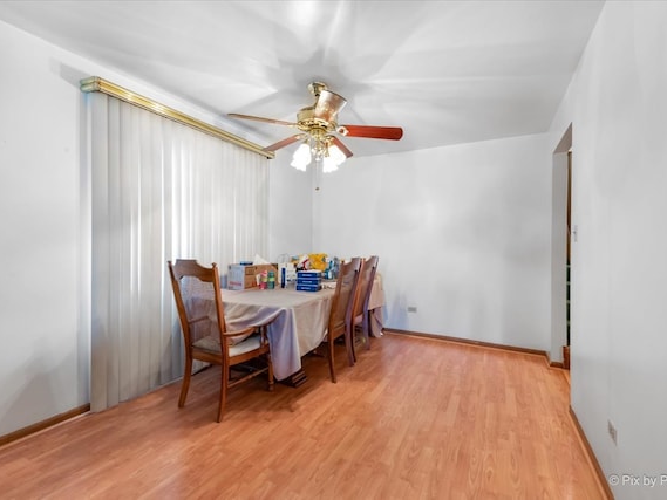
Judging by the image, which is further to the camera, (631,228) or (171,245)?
(171,245)

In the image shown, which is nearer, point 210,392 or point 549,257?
point 210,392

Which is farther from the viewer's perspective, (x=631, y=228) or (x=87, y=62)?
(x=87, y=62)

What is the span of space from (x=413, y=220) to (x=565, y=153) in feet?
5.68

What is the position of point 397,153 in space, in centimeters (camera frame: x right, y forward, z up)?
(88, 410, 131)

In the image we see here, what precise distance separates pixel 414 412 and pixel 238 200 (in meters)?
2.62

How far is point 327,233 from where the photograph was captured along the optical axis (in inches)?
183

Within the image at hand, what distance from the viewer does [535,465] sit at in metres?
1.61

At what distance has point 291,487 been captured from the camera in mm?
1487

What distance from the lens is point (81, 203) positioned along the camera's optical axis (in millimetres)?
2193

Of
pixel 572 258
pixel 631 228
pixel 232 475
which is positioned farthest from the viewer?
pixel 572 258

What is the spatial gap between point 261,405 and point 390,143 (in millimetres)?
3140

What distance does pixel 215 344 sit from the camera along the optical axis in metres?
2.19

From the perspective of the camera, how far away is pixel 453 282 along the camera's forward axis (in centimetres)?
375

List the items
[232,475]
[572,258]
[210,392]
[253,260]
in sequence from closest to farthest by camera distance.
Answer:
[232,475], [572,258], [210,392], [253,260]

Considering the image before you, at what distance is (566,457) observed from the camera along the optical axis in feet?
5.45

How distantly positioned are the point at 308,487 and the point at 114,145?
2554 mm

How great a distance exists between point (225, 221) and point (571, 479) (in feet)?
10.6

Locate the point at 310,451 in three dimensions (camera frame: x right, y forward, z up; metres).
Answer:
(-0.13, 1.75, -1.15)

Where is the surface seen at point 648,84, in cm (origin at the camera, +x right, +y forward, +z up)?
(117, 109, 61)

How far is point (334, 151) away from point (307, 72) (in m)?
0.61

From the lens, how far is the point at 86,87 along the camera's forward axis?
2155 millimetres

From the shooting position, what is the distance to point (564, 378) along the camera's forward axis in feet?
8.77
